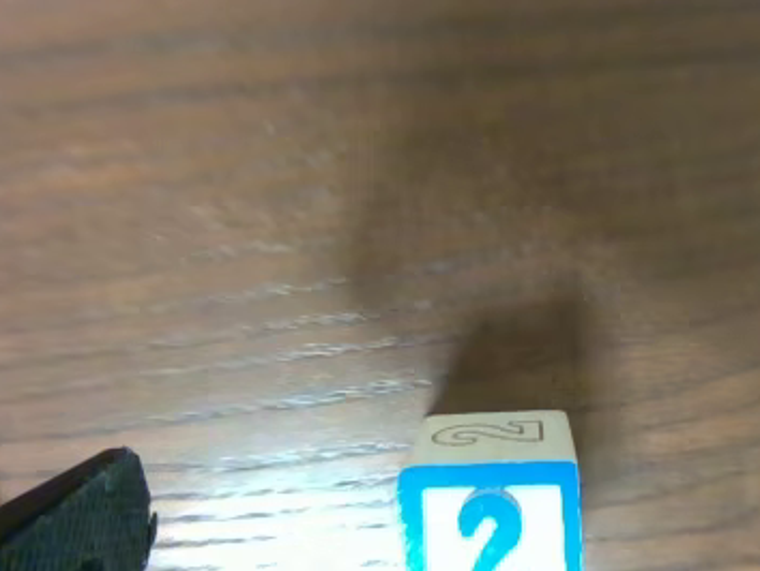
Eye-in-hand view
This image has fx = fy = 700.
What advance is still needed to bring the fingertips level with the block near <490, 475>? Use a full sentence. Along where the gripper points, the separation between its tips and the block near <490, 475> is 0.013 metres.
